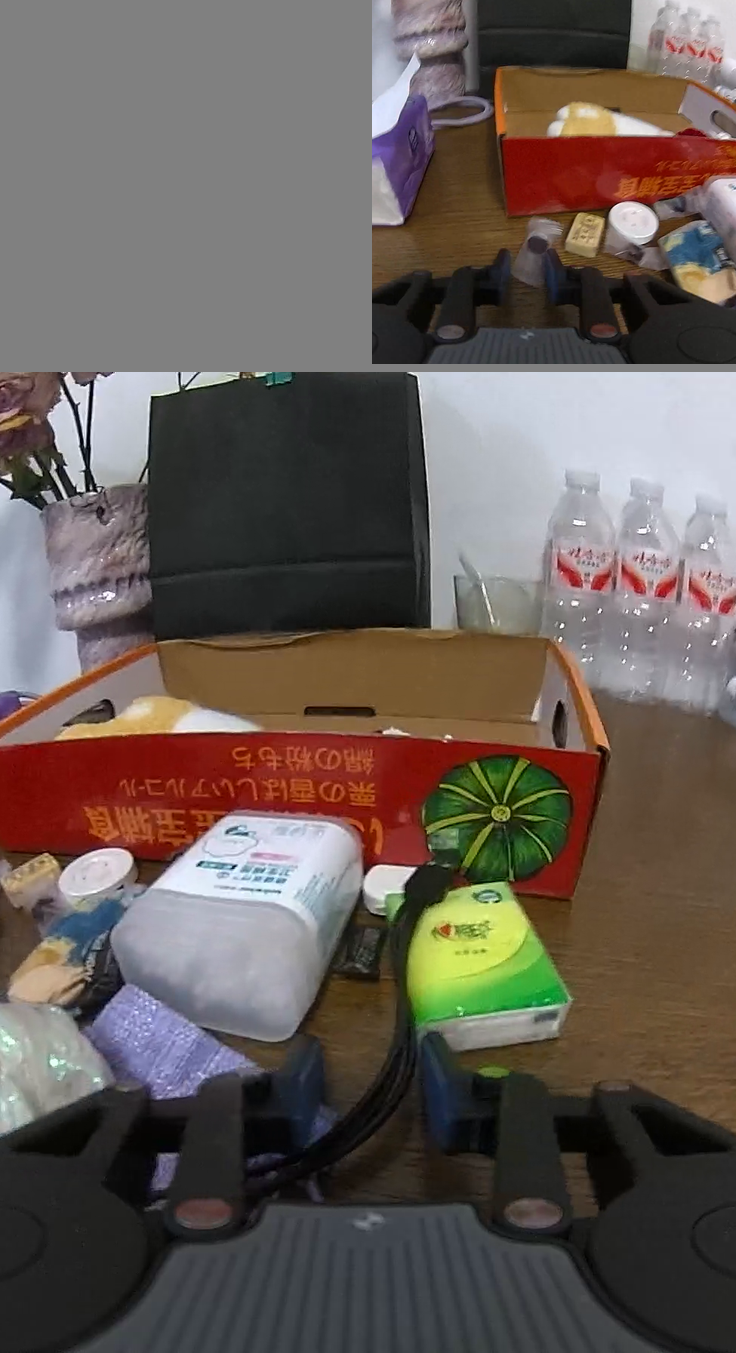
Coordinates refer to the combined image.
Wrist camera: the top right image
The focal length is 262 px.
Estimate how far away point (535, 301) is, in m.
0.154
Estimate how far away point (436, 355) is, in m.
0.049
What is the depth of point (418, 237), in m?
0.196
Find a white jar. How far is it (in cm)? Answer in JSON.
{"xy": [634, 223], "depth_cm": 19.2}
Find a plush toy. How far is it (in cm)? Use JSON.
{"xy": [586, 122], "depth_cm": 22.8}
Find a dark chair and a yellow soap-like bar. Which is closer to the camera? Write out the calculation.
Dark chair: pixel (553, 10), depth ~ 34.8 cm
Yellow soap-like bar: pixel (585, 235), depth ~ 18.3 cm
Compare the depths: 18.3 < 34.8
Closer: yellow soap-like bar
